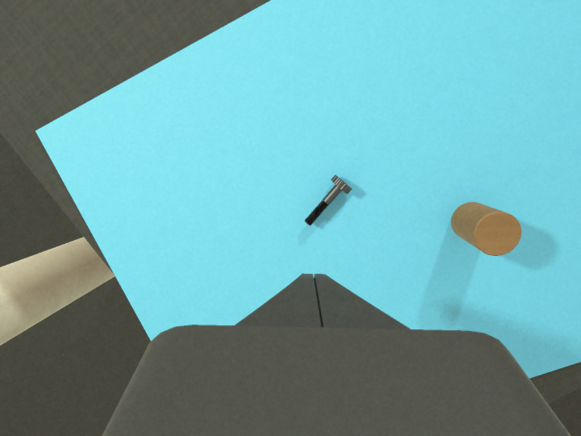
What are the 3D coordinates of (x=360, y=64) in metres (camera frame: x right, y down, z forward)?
(0.044, -0.096, 0.224)

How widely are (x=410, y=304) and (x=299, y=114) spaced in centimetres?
15.0

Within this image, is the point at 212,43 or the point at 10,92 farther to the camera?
the point at 10,92

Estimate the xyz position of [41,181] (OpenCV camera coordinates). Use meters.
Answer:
(-0.181, -0.027, 0.262)

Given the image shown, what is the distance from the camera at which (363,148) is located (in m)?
0.234

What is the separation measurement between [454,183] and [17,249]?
48.48 inches

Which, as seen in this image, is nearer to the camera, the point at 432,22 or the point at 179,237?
the point at 432,22

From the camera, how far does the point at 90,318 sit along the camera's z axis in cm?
107.6

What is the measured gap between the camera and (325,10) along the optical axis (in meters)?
0.221

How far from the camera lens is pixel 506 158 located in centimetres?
22.7

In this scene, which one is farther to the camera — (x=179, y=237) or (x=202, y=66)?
(x=179, y=237)

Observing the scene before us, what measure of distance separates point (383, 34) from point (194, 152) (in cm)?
14.2

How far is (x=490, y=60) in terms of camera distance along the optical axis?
8.55 inches

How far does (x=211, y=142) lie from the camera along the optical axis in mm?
242

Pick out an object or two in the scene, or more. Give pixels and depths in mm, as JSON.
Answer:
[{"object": "bolt", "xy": [328, 199], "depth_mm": 232}, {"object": "cylinder", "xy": [486, 228], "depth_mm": 198}]

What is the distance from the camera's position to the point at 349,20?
0.220 meters

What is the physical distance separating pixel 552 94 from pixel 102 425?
1405mm

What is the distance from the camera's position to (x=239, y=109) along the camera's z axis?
0.776 feet
